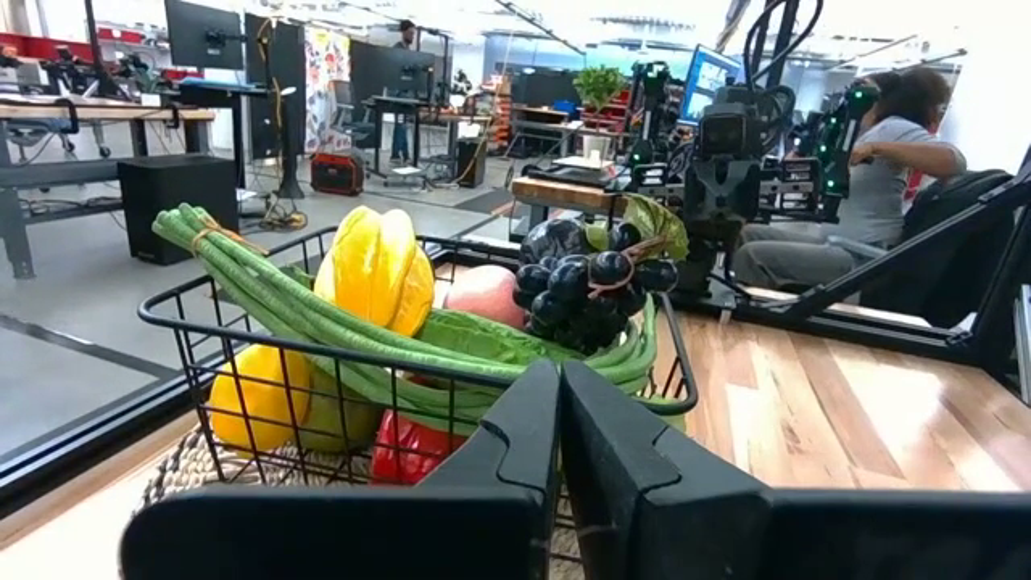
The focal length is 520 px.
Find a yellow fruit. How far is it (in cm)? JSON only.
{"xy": [260, 363], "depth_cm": 31.6}
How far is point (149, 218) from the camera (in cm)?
294.2
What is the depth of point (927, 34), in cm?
402.3
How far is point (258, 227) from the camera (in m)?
3.920
